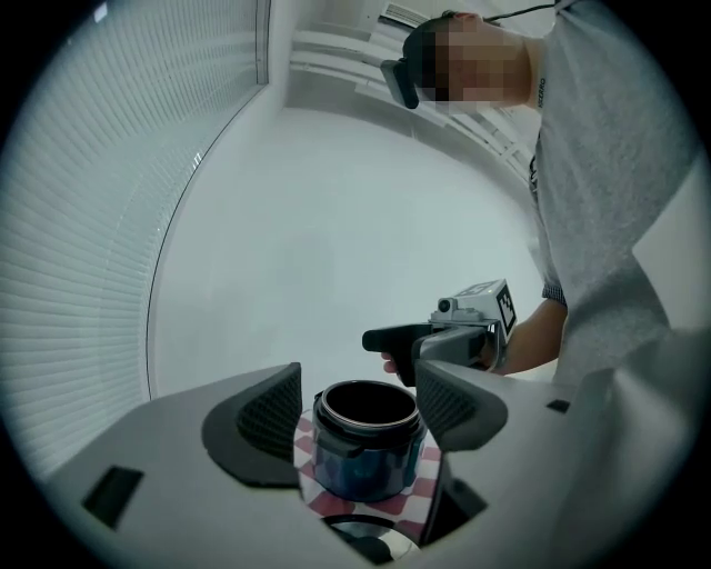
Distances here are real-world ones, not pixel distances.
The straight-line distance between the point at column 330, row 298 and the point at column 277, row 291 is 9.1 inches.
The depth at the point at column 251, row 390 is 1.9 inches.
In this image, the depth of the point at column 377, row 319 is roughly 30.4 inches.
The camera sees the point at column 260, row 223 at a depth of 27.4 inches.
